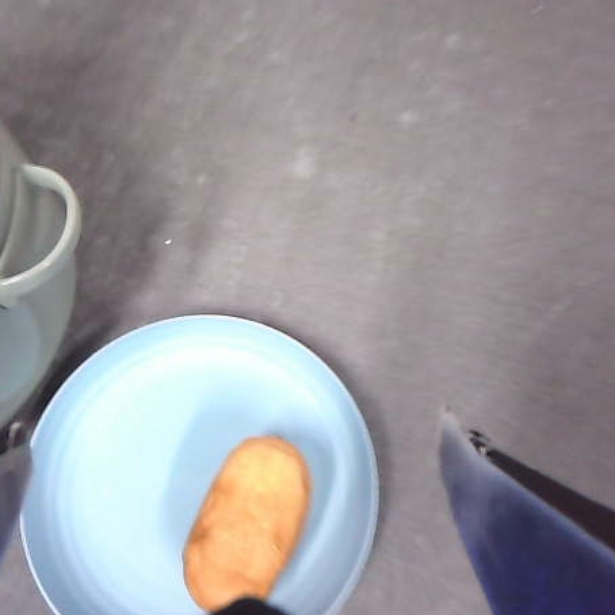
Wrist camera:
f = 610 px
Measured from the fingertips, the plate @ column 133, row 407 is twenty-six centimetres away.
